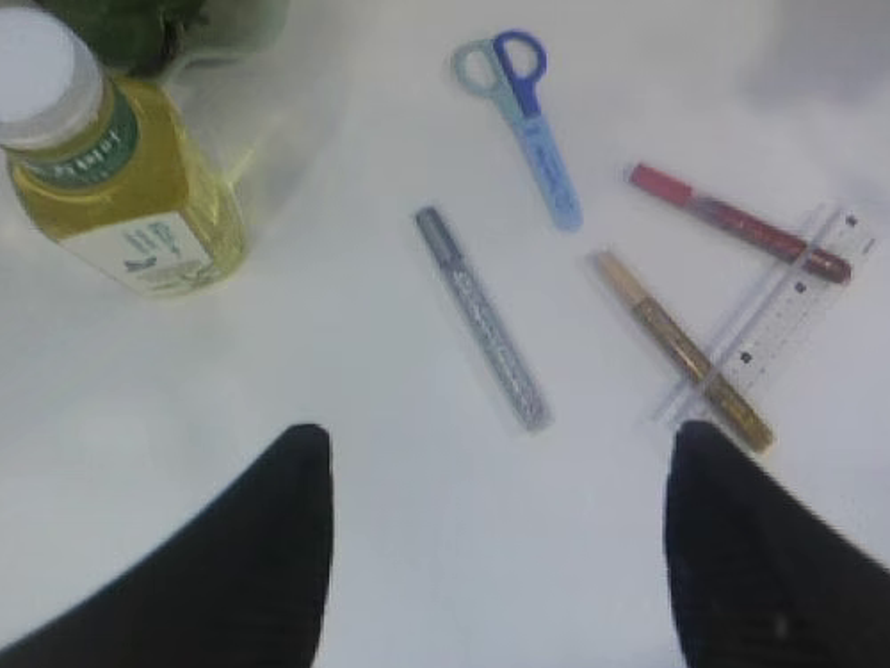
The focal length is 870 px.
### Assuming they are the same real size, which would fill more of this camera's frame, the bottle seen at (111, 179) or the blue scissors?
the bottle

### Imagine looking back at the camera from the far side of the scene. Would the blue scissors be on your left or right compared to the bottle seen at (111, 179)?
left

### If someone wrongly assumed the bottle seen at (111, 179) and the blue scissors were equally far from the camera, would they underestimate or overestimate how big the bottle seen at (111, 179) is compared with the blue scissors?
overestimate

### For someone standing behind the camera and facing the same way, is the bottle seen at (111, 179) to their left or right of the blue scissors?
left

